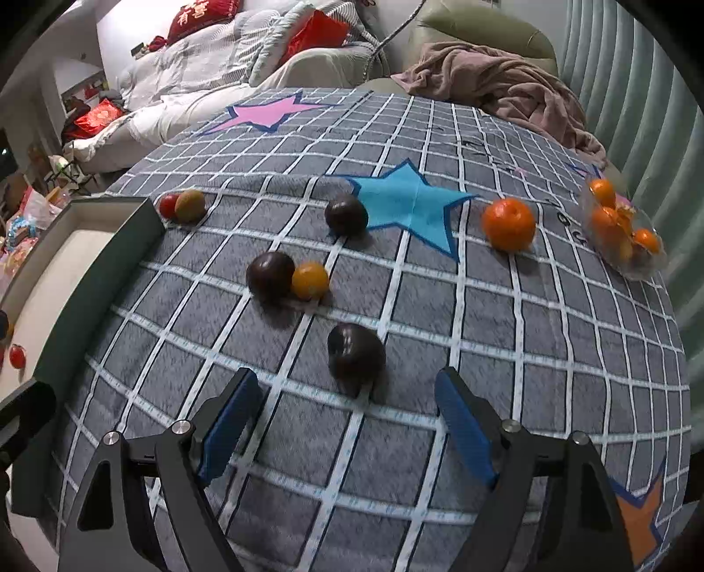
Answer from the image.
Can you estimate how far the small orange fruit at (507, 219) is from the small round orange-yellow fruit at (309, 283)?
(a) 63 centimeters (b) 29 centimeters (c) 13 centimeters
(c) 13 centimeters

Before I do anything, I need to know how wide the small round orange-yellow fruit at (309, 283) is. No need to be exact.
2 centimeters

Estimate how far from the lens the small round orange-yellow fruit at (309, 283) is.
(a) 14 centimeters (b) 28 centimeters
(a) 14 centimeters

